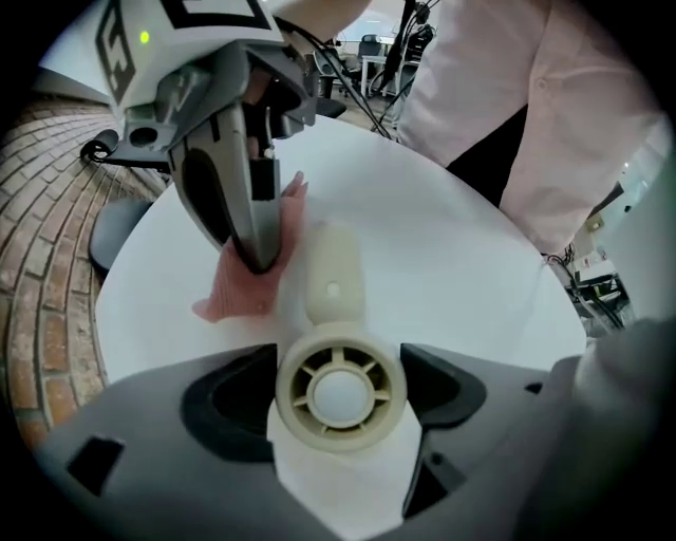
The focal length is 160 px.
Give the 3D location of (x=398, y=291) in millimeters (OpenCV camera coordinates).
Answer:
(49, 18, 122)

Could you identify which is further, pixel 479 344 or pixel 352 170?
pixel 352 170

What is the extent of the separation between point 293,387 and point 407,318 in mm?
92

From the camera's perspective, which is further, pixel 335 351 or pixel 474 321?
pixel 474 321

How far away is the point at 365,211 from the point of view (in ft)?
0.481

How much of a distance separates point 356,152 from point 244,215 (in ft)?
0.580

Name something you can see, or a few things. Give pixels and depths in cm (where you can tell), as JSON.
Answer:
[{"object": "cream plastic handheld fan", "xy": [336, 348], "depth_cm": 7.8}, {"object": "red brick floor", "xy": [41, 264]}]

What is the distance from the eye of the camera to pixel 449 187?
6.37 inches

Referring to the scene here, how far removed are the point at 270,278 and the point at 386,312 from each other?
0.092 m

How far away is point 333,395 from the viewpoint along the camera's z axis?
2.55 inches

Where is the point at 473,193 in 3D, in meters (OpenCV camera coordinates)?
(0.180, -0.099, 0.161)

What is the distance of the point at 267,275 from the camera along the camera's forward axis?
0.114 m

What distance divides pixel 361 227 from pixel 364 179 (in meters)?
0.067

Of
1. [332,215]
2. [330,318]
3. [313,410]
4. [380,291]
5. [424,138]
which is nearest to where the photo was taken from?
[313,410]

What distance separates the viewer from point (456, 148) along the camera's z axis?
0.147m

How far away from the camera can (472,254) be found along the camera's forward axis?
0.132 metres

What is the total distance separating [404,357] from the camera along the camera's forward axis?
8.6cm

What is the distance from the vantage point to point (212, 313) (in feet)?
0.298
